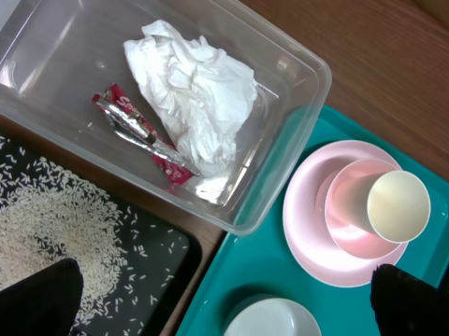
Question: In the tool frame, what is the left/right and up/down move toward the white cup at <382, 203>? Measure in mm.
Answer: 165 millimetres to the right, then 105 millimetres down

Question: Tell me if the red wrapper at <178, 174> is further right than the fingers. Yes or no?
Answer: no

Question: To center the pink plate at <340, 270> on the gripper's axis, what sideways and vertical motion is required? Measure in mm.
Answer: 146 millimetres to the right, then 220 millimetres down

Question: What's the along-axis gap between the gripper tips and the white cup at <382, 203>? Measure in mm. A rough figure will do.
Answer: around 206 millimetres

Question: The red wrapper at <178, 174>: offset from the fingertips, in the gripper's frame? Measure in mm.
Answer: 57 millimetres to the left, then 84 millimetres down, then 235 millimetres forward

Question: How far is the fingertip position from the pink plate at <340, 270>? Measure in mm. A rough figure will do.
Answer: around 348 millimetres

